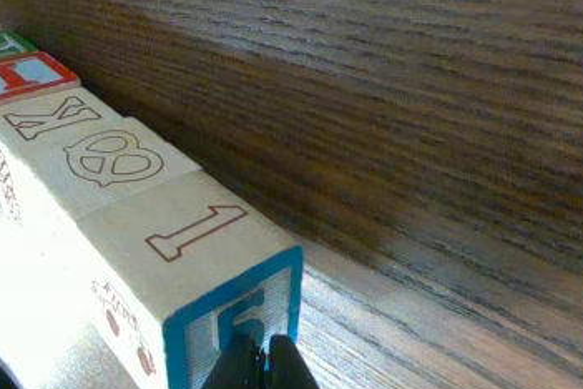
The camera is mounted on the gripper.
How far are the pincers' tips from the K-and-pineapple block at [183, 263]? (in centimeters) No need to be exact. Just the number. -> 2
